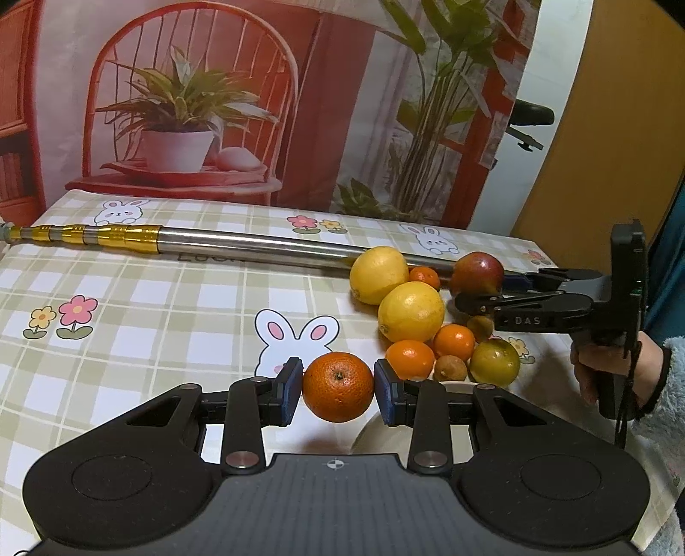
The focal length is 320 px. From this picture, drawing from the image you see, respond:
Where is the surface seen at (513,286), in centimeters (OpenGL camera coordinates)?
(17.2, 0.2, -27.7)

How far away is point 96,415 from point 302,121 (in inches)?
20.80

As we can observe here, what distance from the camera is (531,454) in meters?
0.054

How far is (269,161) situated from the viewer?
0.544 meters

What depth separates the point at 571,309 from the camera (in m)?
0.177

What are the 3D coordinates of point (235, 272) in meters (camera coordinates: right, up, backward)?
(-0.095, 0.016, -0.293)

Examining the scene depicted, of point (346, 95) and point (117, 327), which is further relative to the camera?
point (346, 95)

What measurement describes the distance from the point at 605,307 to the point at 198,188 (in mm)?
611

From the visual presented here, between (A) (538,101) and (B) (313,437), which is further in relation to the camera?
(A) (538,101)

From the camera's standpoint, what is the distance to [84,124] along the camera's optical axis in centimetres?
37.8

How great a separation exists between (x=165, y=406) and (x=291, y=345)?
0.533ft

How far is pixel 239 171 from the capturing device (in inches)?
21.28

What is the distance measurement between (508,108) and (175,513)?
0.801 meters

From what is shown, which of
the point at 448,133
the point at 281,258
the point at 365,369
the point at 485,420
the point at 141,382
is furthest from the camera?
the point at 448,133

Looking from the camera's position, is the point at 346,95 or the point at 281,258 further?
the point at 346,95

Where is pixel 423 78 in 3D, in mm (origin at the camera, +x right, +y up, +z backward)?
(165, 398, -494)

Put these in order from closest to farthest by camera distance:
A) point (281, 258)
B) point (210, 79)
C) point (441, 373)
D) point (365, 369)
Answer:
1. point (365, 369)
2. point (441, 373)
3. point (281, 258)
4. point (210, 79)

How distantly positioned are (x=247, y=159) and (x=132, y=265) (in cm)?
34.0

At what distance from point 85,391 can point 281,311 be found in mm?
171

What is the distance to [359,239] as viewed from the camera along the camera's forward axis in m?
0.398

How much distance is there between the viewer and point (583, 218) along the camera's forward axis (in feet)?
1.573

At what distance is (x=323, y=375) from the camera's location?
132 mm

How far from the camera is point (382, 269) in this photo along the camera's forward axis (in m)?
0.276
